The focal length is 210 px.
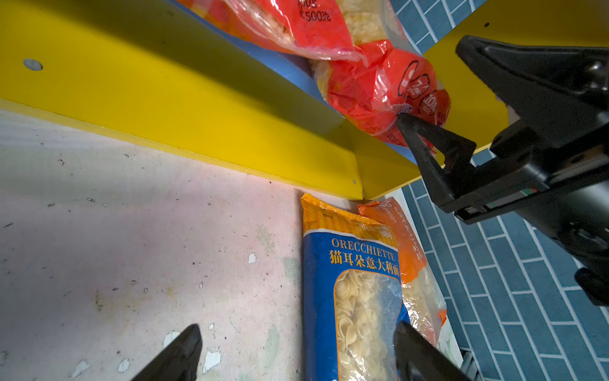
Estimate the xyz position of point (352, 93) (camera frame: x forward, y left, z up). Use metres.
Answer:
(0.155, -0.041, 0.077)

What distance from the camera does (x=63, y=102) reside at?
0.171 meters

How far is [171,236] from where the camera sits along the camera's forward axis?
0.656 feet

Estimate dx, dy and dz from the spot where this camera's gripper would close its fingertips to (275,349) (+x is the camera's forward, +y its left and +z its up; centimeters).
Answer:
(13.5, 2.2, -9.0)

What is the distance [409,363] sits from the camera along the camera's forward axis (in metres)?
0.079

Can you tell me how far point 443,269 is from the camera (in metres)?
0.613

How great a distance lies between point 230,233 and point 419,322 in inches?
13.74

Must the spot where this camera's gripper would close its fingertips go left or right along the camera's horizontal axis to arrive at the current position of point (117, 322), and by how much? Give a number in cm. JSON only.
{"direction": "left", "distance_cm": 13.2}

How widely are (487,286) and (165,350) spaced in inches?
28.40

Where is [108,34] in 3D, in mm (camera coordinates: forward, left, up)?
(209, 183, 158)

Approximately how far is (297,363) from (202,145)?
251 mm

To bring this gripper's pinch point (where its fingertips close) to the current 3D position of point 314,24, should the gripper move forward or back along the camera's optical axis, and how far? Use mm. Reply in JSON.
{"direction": "forward", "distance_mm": 24}

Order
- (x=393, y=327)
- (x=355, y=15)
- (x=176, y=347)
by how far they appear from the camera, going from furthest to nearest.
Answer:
(x=393, y=327) → (x=355, y=15) → (x=176, y=347)

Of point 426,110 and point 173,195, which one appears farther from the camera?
point 173,195

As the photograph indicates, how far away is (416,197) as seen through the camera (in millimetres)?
665

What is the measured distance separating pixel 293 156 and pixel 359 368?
26.8cm

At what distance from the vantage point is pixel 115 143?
0.639 ft

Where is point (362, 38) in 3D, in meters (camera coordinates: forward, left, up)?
(0.138, -0.043, 0.102)

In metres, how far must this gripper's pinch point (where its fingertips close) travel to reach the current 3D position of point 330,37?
0.147

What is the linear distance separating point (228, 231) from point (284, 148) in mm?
149

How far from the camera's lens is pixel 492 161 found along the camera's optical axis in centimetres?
16.4

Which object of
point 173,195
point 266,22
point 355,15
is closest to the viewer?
point 266,22

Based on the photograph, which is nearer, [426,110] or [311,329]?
[426,110]

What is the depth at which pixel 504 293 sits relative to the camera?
0.519m

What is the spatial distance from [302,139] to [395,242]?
221 mm

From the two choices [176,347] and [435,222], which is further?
[435,222]

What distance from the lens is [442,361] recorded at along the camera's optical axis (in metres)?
0.068
